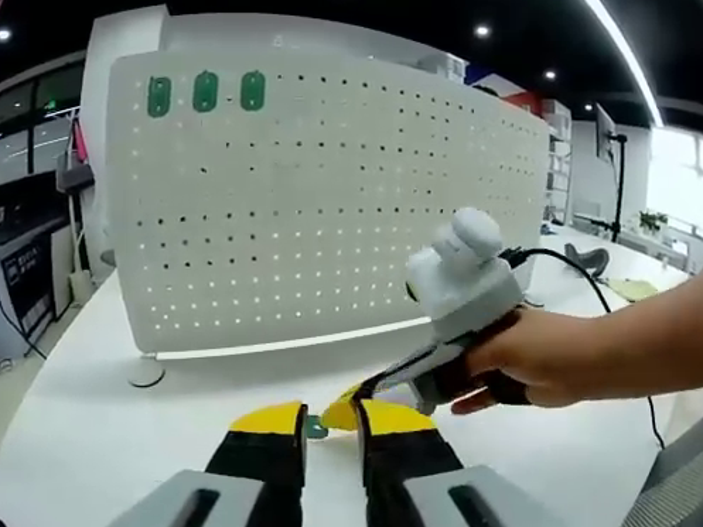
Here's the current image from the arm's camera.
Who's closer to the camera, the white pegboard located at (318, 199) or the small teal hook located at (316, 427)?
small teal hook
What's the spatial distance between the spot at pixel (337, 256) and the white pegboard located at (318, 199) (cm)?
7.4
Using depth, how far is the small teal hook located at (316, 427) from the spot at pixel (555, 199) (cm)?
486.2
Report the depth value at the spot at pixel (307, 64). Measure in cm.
27.7
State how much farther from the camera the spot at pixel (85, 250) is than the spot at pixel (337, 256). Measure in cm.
143.1
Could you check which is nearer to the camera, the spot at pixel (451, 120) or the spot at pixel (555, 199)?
spot at pixel (451, 120)
